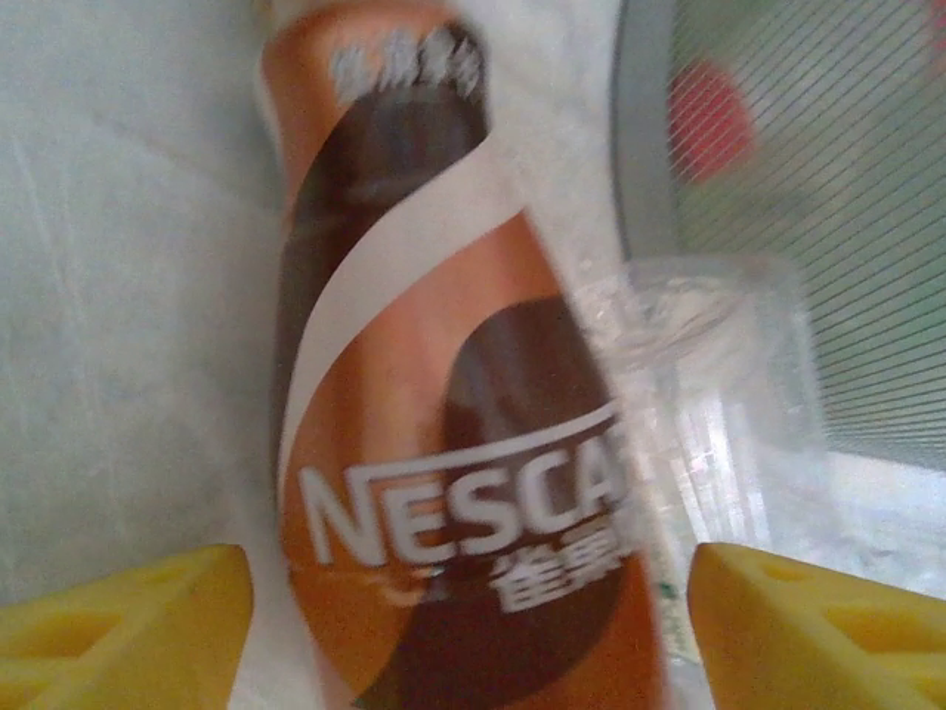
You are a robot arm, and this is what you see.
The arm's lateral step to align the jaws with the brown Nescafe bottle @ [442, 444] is 3 millimeters to the left.
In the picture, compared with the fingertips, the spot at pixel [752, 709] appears lower.
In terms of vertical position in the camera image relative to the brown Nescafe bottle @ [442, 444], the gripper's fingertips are further down.
